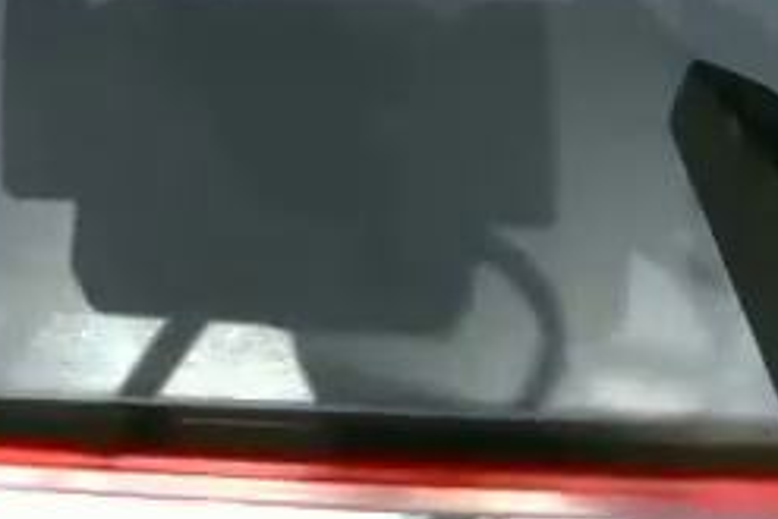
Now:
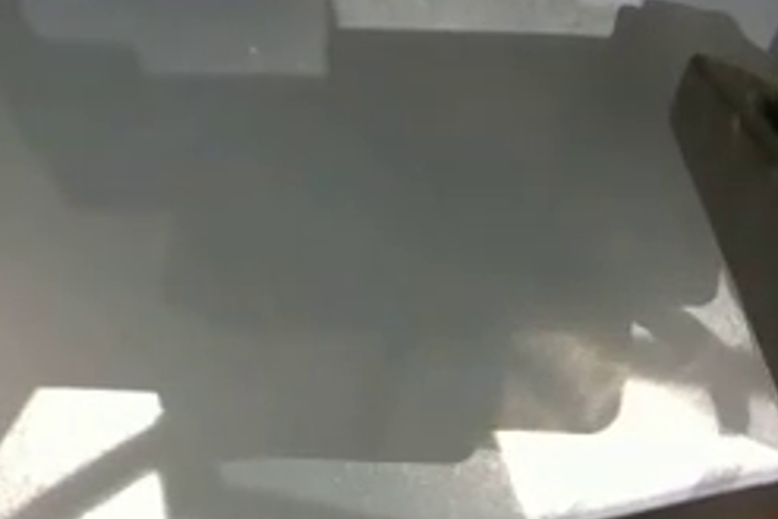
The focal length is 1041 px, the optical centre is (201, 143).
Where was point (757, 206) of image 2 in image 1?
on the gripper
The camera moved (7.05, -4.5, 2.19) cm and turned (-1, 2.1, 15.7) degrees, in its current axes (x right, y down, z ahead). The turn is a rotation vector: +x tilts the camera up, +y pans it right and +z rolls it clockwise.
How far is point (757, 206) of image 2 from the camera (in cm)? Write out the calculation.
Same point in image 1: it moves with the camera, so can't triangulate
Estimated depth ≈ 10.8 cm
